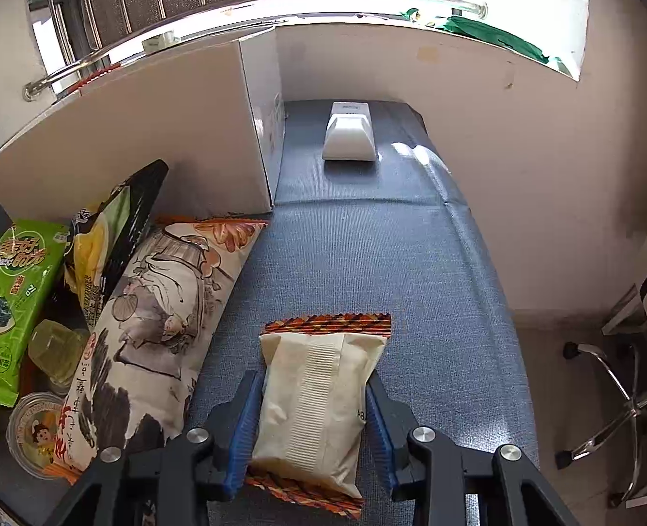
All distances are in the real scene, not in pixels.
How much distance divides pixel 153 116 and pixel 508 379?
0.793 ft

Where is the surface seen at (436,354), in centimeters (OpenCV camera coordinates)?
(5.5, 4.2, 13.1)

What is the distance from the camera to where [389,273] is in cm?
16.4

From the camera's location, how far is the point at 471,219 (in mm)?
201

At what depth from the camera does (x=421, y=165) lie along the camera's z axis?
9.58 inches

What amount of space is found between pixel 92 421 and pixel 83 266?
8.5 centimetres

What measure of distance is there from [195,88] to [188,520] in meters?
0.182

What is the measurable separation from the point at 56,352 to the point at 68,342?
0.034 feet

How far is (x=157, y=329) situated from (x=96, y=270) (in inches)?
2.32

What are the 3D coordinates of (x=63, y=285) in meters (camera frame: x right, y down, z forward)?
(-0.183, 0.009, 0.151)

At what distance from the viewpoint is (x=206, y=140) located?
161mm

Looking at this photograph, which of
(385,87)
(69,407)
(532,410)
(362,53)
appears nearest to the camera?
(69,407)

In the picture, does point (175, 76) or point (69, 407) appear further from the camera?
point (175, 76)

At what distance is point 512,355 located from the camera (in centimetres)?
12.8

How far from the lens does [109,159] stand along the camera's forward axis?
0.517ft

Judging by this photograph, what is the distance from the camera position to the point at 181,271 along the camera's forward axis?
11.8 centimetres

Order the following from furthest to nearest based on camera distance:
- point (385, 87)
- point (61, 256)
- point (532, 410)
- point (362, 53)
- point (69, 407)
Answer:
point (385, 87)
point (362, 53)
point (61, 256)
point (532, 410)
point (69, 407)

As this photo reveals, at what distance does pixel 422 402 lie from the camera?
0.117 metres

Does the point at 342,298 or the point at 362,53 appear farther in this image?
the point at 362,53

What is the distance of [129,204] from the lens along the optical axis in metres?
0.132

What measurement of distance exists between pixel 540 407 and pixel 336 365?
93.1cm

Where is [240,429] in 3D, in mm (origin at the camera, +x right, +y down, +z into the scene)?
(-24, 48, 75)

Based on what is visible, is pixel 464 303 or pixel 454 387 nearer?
pixel 454 387
